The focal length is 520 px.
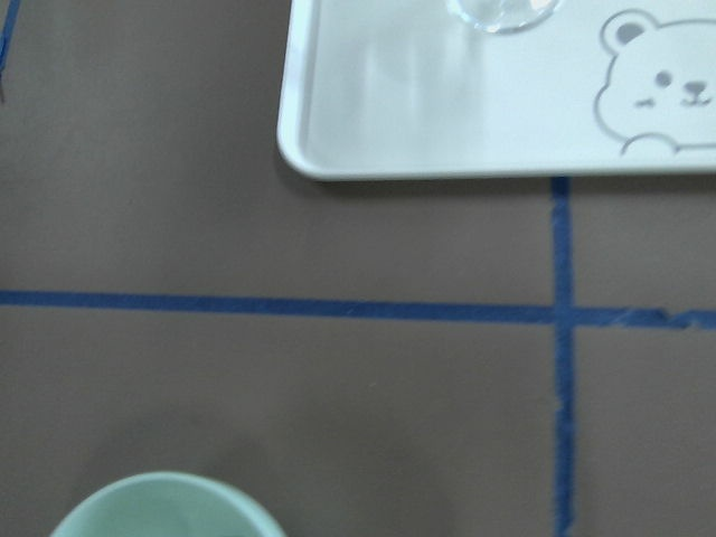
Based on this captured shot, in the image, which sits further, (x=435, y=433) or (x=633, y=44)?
(x=633, y=44)

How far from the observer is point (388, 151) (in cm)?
30.7

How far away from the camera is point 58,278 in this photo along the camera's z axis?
0.33 m

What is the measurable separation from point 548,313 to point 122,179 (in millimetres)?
279

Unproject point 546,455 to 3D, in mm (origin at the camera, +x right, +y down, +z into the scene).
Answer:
(92, 93, 254)

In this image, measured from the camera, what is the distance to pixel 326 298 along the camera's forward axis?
0.30 meters

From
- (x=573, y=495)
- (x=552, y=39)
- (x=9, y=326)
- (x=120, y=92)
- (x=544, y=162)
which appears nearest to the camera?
(x=573, y=495)

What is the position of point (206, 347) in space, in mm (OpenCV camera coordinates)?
(-90, 47, 303)

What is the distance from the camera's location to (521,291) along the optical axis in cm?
27.6

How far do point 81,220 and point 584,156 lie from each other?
1.031 ft

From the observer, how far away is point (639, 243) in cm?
27.0

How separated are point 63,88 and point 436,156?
10.86 inches

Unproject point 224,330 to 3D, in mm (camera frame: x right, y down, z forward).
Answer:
(-79, 37, 304)

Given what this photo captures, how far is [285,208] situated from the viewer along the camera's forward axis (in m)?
0.32

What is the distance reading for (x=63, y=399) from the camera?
31.3cm

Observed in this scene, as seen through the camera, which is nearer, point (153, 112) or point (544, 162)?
point (544, 162)

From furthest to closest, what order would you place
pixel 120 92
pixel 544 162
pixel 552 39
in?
1. pixel 120 92
2. pixel 552 39
3. pixel 544 162

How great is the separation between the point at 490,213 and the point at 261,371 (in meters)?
0.16

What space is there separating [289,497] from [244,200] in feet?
0.57

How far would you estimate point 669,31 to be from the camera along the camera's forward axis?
293 mm

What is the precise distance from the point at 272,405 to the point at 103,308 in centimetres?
12.8

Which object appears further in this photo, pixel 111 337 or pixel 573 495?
pixel 111 337

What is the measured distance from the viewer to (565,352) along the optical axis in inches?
10.40
